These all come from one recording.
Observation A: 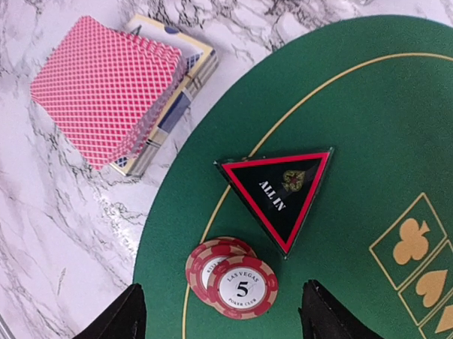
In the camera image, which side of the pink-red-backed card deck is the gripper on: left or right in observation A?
right
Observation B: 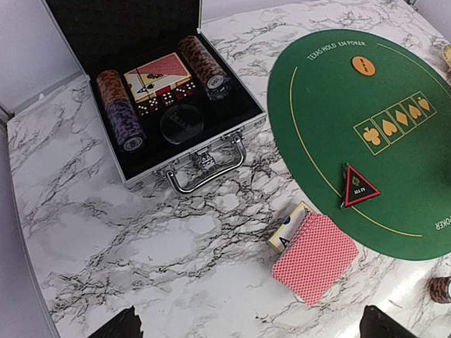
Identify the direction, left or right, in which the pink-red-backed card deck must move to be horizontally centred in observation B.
left
